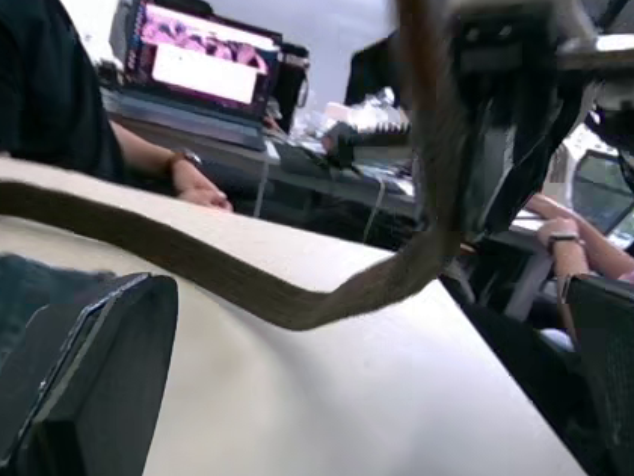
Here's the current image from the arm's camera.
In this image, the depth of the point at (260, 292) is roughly 42.0 cm.
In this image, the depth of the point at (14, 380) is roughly 6.3 cm.
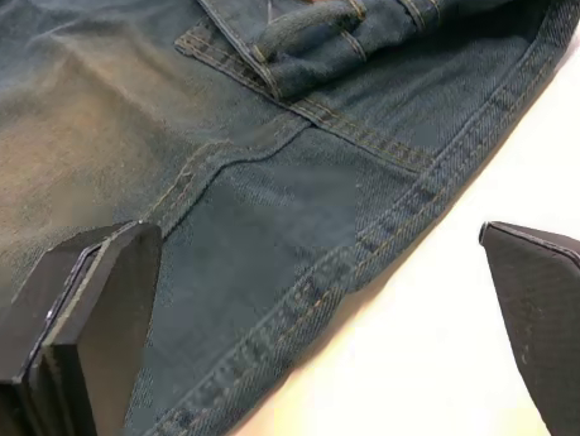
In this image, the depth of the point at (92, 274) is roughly 6.9 cm.
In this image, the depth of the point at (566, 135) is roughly 19.4 cm.
